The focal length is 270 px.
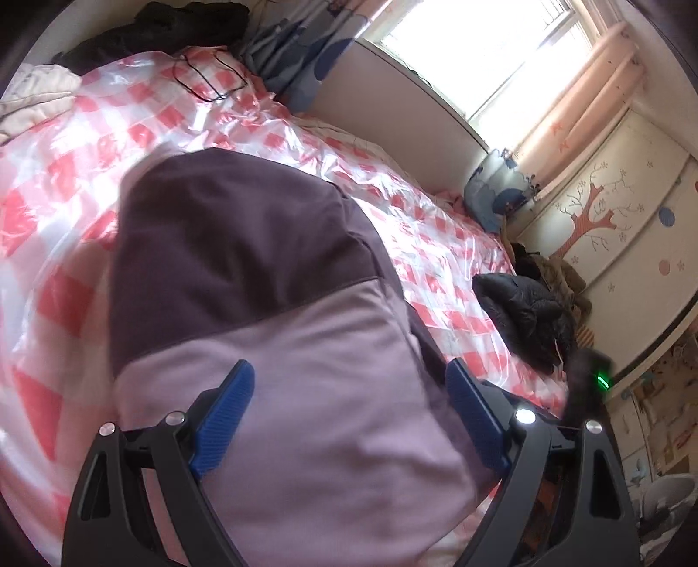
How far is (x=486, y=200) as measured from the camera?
1226 millimetres

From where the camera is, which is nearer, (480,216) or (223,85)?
(223,85)

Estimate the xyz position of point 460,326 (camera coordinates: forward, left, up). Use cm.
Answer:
(57.4, -24.9, -7.7)

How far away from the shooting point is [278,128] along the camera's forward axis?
0.605 metres

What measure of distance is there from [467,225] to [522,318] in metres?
0.600

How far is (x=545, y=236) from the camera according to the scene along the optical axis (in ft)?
4.754

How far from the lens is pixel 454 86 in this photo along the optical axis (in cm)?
97.1

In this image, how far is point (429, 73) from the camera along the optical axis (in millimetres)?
908

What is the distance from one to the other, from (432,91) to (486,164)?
1.556ft

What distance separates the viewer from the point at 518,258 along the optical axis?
1304mm

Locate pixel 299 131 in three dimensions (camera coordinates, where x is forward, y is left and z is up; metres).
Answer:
(0.698, 0.155, 0.487)

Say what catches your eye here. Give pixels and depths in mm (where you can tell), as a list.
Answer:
- green light [603,381]
- black jacket [523,314]: 673 mm
- black cable [218,98]
- curtain [301,65]: 653 mm
- wardrobe [610,227]

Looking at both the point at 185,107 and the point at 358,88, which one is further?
the point at 358,88

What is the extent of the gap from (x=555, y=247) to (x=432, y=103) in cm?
121.2

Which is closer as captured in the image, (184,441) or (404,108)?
(184,441)

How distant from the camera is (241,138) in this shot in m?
0.509

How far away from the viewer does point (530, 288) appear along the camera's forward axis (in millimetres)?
746

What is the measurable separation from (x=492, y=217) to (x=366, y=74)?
0.961 metres
